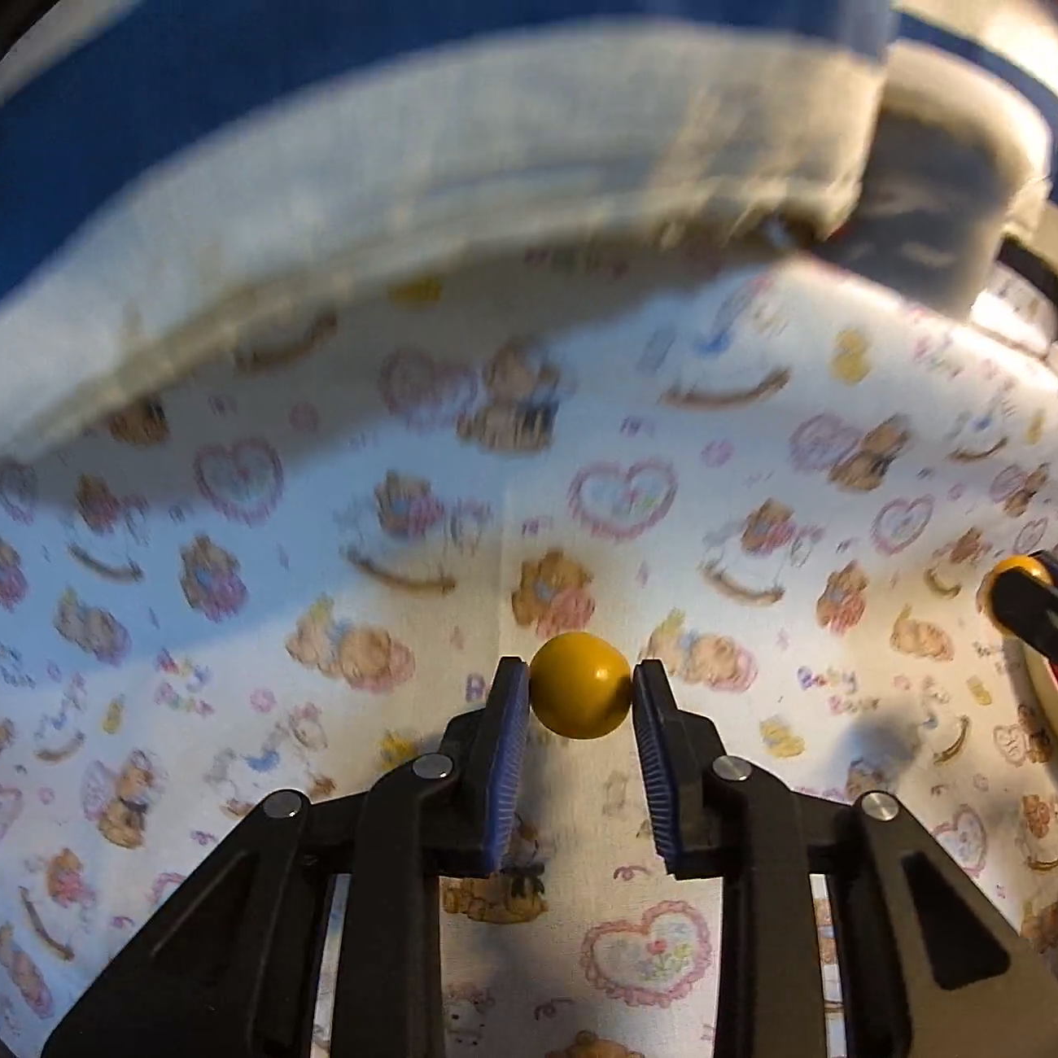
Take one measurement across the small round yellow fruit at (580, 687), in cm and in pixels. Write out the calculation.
Physical size ≈ 2.8 cm
Opposite edges: (580, 631), (580, 740)
Apparent size = 740 − 631 = 109 px
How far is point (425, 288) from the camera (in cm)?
10.8
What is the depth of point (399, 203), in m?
0.067
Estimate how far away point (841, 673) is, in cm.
18.6
